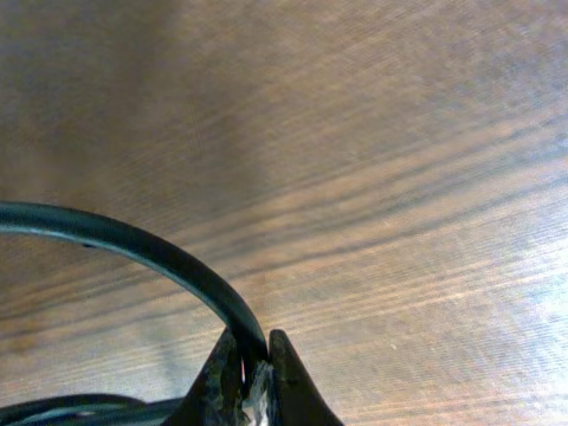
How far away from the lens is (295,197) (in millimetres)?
152

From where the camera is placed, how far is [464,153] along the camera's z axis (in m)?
0.133

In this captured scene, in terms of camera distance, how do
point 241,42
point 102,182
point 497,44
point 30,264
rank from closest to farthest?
point 497,44
point 241,42
point 102,182
point 30,264

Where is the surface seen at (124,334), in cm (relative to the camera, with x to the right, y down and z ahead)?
(-8.1, 6.2, 19.1)

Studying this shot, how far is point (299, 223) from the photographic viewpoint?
0.154m

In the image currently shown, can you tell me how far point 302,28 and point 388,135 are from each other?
0.049 metres

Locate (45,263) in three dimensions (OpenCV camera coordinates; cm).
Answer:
(-12.7, 2.7, 19.6)

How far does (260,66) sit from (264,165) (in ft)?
0.122

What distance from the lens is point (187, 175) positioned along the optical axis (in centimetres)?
16.3

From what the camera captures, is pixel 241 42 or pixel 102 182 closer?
pixel 241 42

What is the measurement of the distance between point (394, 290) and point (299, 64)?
3.63 inches

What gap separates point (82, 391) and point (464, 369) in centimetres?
19.5

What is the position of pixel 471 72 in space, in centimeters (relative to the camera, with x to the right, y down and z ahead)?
(6.1, -4.6, 12.8)

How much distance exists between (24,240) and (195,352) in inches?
4.37

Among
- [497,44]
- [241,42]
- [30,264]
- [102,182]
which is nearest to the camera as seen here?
[497,44]

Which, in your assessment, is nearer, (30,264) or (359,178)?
(359,178)

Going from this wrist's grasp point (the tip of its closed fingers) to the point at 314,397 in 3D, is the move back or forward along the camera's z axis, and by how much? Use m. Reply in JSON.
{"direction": "back", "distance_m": 0.032}

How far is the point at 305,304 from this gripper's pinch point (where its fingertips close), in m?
0.068

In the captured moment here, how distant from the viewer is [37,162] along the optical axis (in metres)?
0.184

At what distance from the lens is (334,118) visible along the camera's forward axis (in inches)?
5.59

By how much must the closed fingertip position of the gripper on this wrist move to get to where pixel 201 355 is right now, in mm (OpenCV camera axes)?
(-33, 33, 86)

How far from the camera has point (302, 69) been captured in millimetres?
141

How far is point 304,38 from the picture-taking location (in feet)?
0.456

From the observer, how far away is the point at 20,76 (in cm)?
17.6

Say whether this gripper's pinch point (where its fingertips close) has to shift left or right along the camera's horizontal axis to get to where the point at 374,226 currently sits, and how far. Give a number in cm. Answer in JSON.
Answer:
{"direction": "right", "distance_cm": 4.0}

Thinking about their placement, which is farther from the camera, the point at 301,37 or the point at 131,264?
the point at 131,264

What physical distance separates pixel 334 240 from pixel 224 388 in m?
0.094
